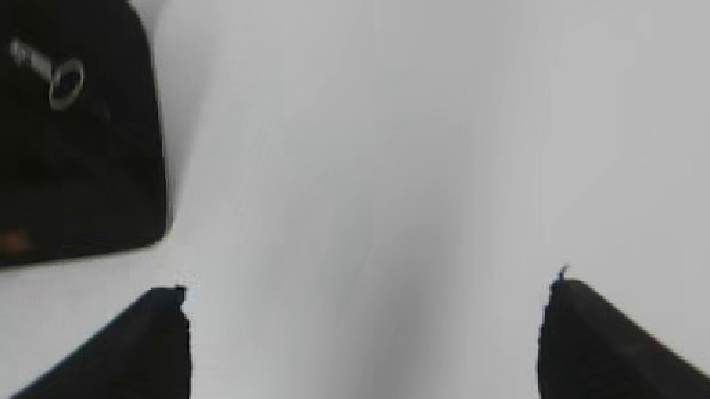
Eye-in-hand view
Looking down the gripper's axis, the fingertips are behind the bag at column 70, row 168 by 10.0 inches.
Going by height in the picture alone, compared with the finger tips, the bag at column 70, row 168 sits higher.
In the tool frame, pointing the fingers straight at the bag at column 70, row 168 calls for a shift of 6.3 inches left and 2.7 inches down.
